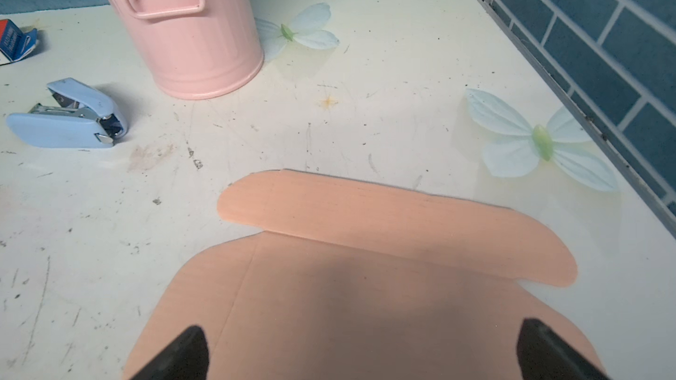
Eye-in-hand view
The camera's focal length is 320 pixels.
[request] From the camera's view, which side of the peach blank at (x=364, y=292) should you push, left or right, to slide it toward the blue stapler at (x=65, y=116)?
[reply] Right
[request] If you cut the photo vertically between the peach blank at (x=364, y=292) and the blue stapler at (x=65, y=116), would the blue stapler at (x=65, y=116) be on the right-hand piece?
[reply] No
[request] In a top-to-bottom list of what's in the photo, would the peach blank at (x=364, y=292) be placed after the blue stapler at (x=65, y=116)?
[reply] Yes
